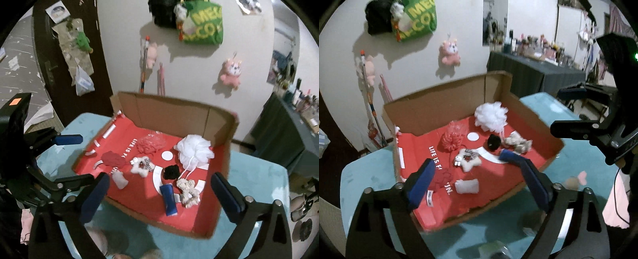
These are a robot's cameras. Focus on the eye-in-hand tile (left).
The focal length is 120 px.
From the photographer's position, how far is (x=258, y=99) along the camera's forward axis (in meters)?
0.792

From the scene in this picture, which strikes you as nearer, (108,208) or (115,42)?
(108,208)

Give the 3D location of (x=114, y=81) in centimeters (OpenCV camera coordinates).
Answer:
(-58.5, -74.1, 137.6)

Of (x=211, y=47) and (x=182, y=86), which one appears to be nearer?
(x=211, y=47)

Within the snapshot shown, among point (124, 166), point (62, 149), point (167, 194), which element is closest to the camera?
point (167, 194)

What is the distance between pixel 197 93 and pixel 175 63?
1.162ft

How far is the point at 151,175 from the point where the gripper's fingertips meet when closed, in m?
0.183

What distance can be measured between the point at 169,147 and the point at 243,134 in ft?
3.818

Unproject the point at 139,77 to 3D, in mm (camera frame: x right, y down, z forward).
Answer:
(-221, -669, 1209)

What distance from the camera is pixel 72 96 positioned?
976mm

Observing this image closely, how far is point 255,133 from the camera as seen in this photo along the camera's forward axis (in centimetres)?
96.7

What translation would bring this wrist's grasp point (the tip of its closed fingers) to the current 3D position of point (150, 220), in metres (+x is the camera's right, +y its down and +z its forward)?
(-0.020, 0.131, 0.080)

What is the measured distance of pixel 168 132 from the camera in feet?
1.279

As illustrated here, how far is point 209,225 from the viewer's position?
181mm

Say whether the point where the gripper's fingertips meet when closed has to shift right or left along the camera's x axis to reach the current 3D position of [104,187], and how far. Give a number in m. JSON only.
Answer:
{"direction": "left", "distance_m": 0.049}

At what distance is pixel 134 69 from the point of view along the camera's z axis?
3.793 ft

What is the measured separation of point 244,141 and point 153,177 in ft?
4.303

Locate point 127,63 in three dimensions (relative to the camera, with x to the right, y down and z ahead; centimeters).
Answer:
(-35.8, -82.9, 112.5)

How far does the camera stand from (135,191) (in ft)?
0.893

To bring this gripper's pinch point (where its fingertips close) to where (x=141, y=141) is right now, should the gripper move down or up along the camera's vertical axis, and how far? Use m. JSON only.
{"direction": "up", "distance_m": 0.029}

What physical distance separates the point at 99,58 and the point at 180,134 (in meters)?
1.413

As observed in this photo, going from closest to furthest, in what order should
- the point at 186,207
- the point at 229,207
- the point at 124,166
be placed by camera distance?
the point at 229,207 < the point at 186,207 < the point at 124,166

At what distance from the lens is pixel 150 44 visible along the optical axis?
0.861 m

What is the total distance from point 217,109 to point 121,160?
0.914 ft

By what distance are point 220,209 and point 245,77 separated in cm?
104.1

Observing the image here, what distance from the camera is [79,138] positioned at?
0.181 meters

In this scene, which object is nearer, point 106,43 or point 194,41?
point 194,41
